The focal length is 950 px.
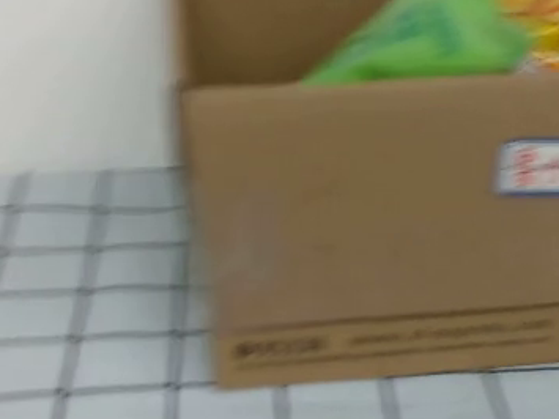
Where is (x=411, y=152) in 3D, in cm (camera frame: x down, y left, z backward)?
(-2.2, -5.1, -36.8)

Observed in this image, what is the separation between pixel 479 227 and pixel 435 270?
0.03 metres

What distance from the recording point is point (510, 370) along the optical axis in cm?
44.0

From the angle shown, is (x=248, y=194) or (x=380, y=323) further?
(x=380, y=323)

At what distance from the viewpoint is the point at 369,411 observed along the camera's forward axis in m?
0.42

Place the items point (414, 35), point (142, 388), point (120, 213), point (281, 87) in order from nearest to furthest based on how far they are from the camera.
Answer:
1. point (281, 87)
2. point (414, 35)
3. point (142, 388)
4. point (120, 213)

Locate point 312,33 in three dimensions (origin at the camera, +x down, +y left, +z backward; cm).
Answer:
(-10.3, -2.0, -56.2)

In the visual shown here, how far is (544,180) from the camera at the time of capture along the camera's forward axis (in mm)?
382

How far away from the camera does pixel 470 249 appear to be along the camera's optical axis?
1.300ft

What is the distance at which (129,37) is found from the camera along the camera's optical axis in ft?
1.89

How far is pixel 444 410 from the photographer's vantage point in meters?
0.42

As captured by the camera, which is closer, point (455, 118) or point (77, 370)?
point (455, 118)

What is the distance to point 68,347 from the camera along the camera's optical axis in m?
0.47

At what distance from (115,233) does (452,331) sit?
220mm

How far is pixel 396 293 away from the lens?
1.331 ft

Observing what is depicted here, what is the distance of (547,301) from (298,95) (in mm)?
155

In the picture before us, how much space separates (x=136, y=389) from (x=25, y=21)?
244mm

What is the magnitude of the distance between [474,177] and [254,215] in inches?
3.52

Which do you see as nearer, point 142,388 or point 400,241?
point 400,241

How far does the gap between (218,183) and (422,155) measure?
0.08 meters

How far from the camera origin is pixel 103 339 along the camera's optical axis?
47.1 cm

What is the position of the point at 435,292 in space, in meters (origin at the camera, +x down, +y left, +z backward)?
(0.036, -0.068, -0.408)

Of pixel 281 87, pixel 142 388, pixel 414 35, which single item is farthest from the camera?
pixel 142 388
